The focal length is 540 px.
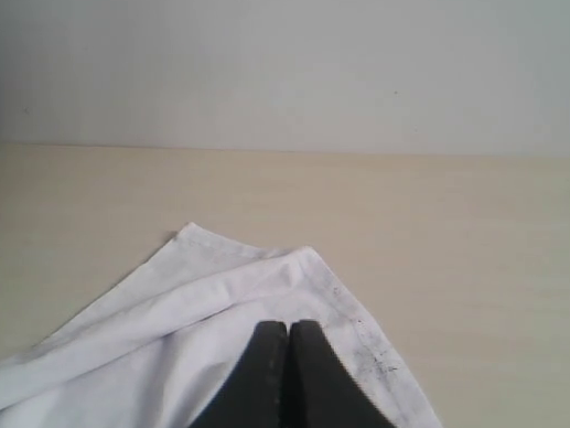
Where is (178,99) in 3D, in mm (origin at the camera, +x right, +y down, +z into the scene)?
(-123, -131, 625)

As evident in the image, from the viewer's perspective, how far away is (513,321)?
41.7 cm

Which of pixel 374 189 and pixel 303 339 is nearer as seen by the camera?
pixel 303 339

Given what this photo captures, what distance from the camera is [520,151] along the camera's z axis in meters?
0.663

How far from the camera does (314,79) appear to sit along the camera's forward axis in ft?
2.000

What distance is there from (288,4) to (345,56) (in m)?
0.083

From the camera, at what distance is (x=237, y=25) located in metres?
0.574

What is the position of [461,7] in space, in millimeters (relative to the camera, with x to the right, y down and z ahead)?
(181, -213, 561)

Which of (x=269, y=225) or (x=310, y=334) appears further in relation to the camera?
(x=269, y=225)

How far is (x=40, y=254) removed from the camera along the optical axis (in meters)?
0.468

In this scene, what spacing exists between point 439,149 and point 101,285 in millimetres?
426

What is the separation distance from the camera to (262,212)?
541 millimetres

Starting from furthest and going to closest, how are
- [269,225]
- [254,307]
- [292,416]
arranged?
1. [269,225]
2. [254,307]
3. [292,416]

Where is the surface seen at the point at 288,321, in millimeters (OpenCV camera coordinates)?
(2, 79, 402)

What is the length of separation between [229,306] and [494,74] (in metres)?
0.400

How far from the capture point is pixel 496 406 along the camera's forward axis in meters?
0.348

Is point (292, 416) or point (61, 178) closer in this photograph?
point (292, 416)

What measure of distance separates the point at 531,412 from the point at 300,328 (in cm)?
29.4

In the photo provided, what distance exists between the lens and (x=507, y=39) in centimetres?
57.9

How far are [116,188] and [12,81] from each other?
179 millimetres

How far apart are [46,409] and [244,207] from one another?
10.67 inches

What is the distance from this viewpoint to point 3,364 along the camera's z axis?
1.160ft

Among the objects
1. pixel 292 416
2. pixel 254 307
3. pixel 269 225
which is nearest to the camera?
pixel 292 416
